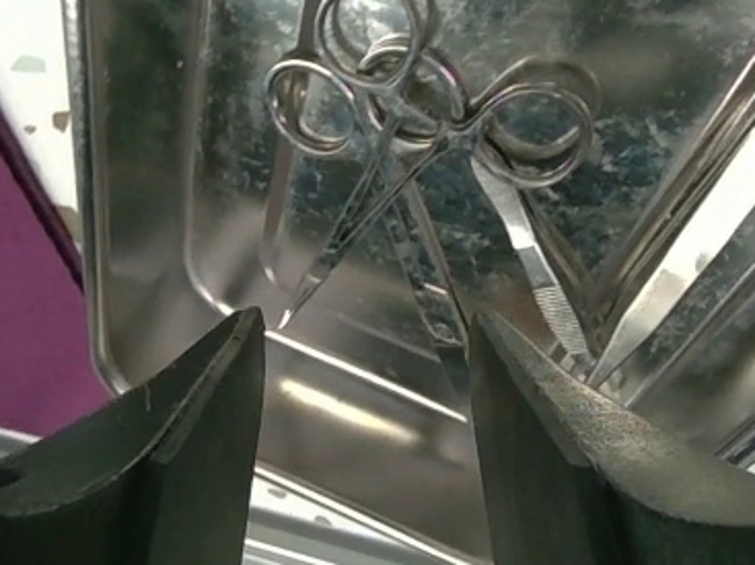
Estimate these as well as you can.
Gripper pointing at the tray at (132, 33) with under 3.4cm of offset from its axis? Answer: no
Lateral shift needed to align the end effector with the scissors at (398, 118), in cm? Answer: right 0.7
